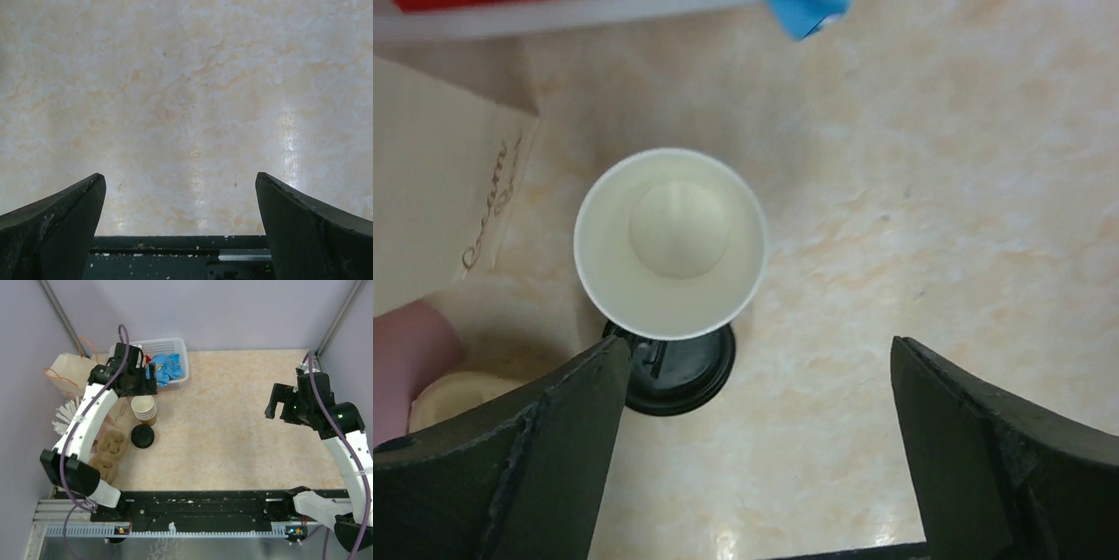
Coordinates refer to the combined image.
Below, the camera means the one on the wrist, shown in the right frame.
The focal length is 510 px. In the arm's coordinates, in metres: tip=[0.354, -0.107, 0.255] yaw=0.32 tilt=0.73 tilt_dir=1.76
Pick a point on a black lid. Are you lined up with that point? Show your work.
Black lid: at (679, 369)
Going straight down, the gripper lands at: (731, 287)
Error right in the picture ≈ -0.031 m
Error up in the picture ≈ -0.078 m
Picture right, in the arm's axes = (cos(yaw), sin(yaw)) = (cos(0.32), sin(0.32)) = (0.949, 0.315)
Picture up, in the arm's axes = (-sin(yaw), cos(yaw)) = (-0.315, 0.949)
Move = error right × picture right + error up × picture up = -0.031 × (0.949, 0.315) + (-0.078) × (-0.315, 0.949) = (-0.005, -0.084) m
Target = tip + move = (0.354, -0.107) + (-0.005, -0.084) = (0.349, -0.191) m
Length of the move = √((-0.005)² + (-0.084)²) = 0.084 m
Lined up (within 0.02 m)? 0.084 ≥ 0.02, so no
